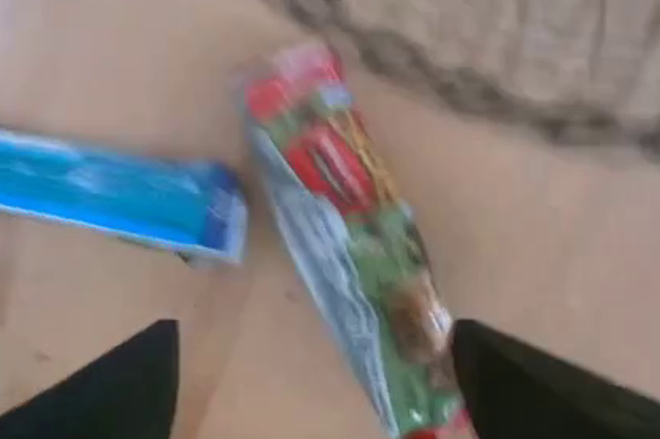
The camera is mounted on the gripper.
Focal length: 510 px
Hand placement for shoving the blue bar at (64, 184) away from the gripper: right or left side of it, from the camera's view?

right

To approach the red-green granola bar at (357, 249) from the side facing the blue bar at (64, 184), do I come in from the left or right, in the camera view?

left

